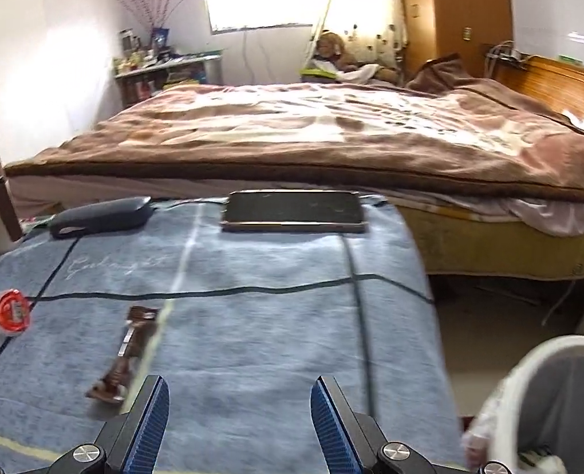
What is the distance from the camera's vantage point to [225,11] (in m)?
2.337

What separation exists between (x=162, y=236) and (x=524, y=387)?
0.369m

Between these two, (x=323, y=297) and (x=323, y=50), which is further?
(x=323, y=50)

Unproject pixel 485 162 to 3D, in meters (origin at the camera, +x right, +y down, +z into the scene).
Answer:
(0.466, -0.193, 0.746)

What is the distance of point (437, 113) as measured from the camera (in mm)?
1321

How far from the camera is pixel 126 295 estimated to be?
28.6 cm

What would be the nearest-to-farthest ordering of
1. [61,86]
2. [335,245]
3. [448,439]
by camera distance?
[448,439], [335,245], [61,86]

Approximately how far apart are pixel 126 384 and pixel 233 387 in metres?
0.073

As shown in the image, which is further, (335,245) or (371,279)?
(335,245)

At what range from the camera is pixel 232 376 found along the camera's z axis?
21.3cm

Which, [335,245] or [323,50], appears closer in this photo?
[335,245]

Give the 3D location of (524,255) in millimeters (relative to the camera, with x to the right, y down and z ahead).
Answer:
(555, 16, 709)

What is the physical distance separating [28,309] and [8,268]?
11.9cm

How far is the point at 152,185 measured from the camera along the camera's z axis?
0.693 meters

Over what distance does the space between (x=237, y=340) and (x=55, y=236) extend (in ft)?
1.019

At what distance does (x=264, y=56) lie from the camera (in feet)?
8.309

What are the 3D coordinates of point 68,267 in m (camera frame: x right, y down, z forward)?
(-0.240, 0.025, 0.329)

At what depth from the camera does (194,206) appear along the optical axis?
0.410 meters

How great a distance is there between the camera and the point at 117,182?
686 mm

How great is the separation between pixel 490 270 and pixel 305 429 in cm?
72.6

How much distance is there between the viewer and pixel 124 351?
8.45 inches

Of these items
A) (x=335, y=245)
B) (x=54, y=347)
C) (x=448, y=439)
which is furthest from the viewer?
(x=335, y=245)

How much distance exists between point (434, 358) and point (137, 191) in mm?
663
